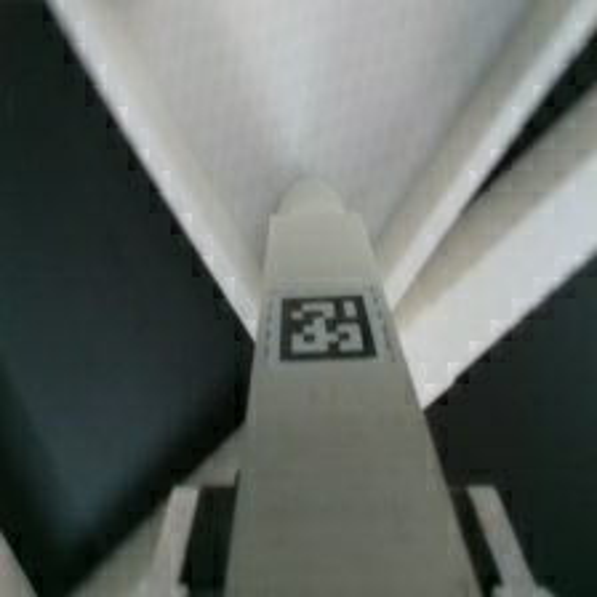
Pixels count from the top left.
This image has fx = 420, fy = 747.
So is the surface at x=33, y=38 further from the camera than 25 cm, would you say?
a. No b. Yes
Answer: a
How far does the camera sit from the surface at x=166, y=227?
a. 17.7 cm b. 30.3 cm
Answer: a
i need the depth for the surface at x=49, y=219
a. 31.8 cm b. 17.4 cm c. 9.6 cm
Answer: b
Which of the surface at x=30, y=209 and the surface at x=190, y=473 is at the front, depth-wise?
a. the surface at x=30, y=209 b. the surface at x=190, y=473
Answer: a
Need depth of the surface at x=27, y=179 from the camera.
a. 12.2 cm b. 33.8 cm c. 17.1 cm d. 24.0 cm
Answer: c
